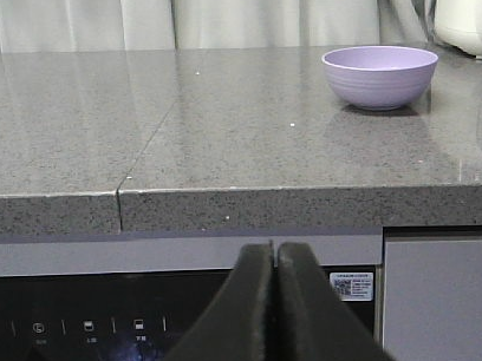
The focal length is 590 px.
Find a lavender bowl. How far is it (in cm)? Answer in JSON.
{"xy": [376, 77], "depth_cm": 64.2}
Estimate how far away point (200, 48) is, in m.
1.110
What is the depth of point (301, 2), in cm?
109.8
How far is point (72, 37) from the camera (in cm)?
110.9
